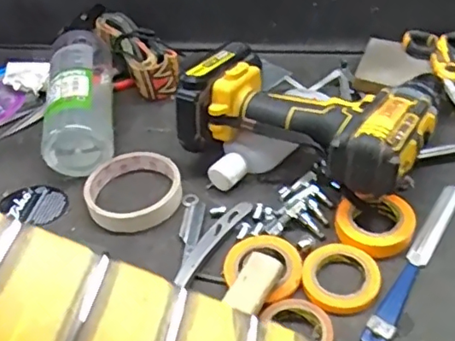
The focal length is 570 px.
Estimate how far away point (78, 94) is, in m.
0.553
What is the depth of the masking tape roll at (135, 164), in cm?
50.9
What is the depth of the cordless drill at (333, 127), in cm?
51.9
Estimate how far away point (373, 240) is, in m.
0.447
